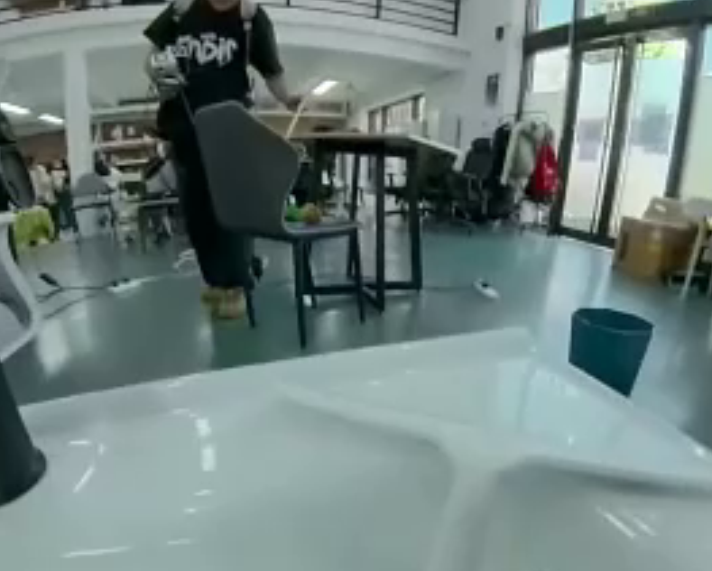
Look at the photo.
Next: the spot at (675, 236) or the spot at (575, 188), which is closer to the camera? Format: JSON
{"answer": "spot at (675, 236)"}
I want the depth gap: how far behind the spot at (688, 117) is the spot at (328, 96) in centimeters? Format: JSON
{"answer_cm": 334}
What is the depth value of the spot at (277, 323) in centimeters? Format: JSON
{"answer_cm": 170}
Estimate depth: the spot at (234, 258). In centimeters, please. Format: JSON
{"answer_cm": 180}
